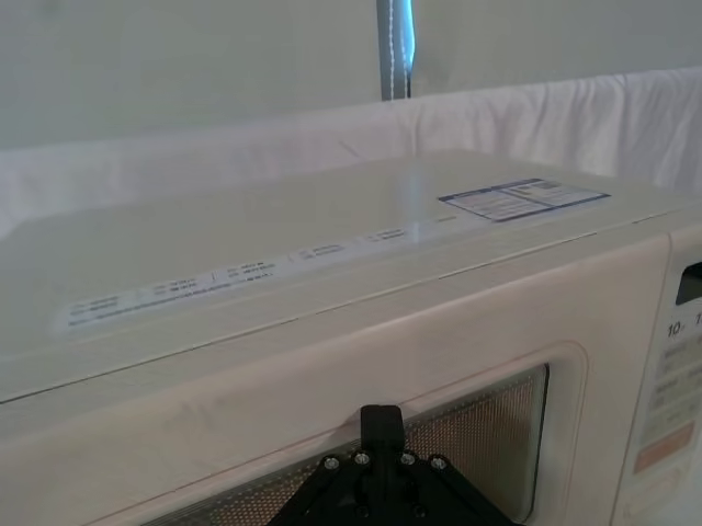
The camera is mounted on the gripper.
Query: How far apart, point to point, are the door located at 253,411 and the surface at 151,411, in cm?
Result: Approximately 3 cm.
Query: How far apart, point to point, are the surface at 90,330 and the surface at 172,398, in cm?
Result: Approximately 6 cm.
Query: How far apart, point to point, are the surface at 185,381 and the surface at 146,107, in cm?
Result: Approximately 62 cm.
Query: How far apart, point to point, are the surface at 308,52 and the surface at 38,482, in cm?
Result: Approximately 70 cm.
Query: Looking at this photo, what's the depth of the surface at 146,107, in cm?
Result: Approximately 65 cm.
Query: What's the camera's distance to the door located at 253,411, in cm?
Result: Approximately 16 cm.
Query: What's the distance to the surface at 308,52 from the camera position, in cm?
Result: Approximately 71 cm.
